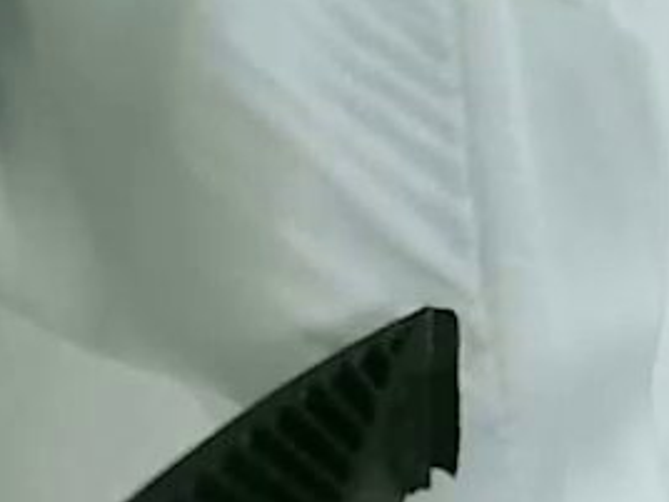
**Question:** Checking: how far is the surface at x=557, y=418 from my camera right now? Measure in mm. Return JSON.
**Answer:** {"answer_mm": 206}

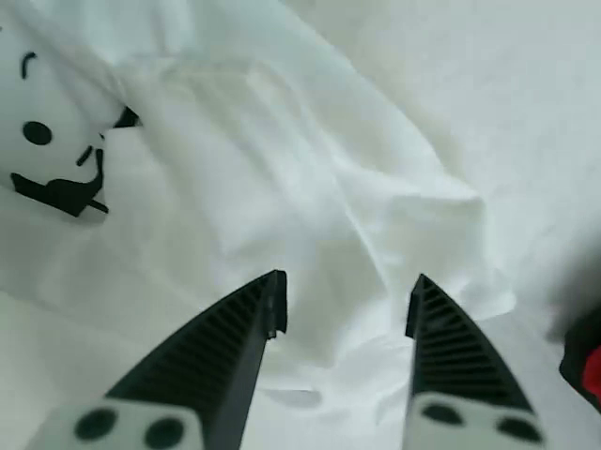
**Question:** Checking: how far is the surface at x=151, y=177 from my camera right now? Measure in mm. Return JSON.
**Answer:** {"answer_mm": 167}

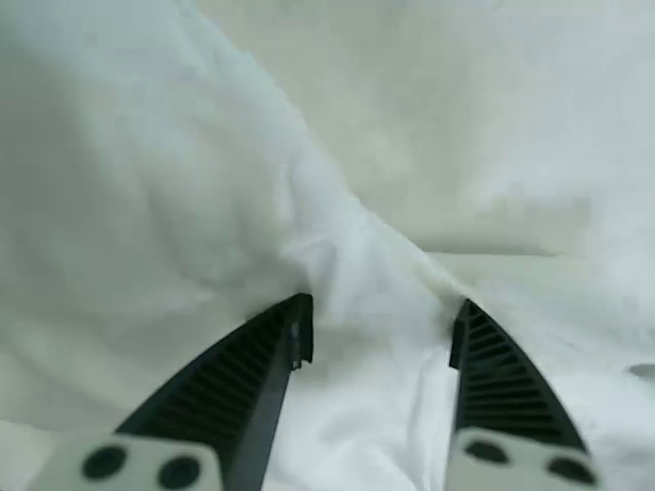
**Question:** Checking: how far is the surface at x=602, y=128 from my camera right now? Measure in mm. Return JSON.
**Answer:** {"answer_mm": 111}

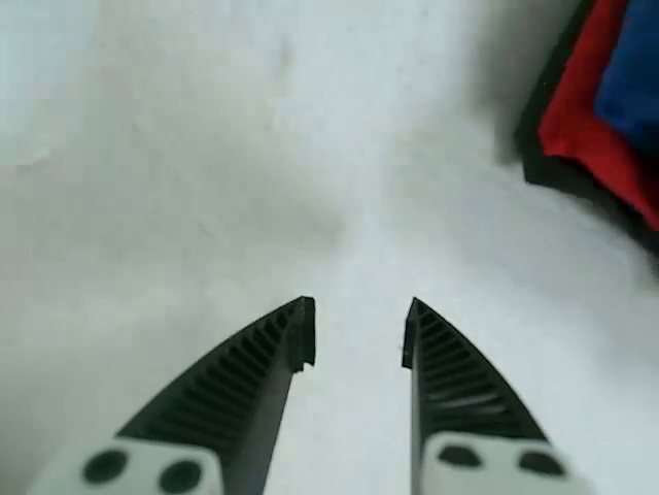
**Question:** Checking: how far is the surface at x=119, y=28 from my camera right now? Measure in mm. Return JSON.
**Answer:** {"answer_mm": 142}

